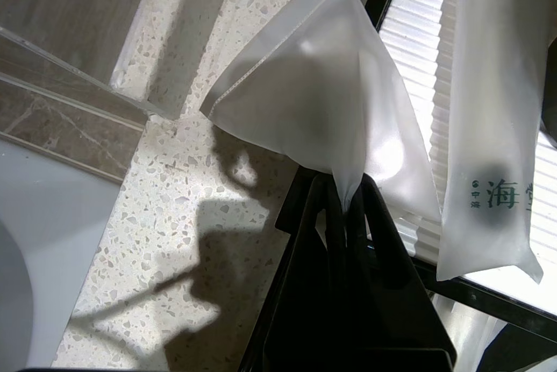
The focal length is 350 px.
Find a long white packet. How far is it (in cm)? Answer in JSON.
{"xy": [500, 38], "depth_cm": 12.2}
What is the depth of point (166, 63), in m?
0.18
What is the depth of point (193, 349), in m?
0.20
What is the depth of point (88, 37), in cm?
14.0
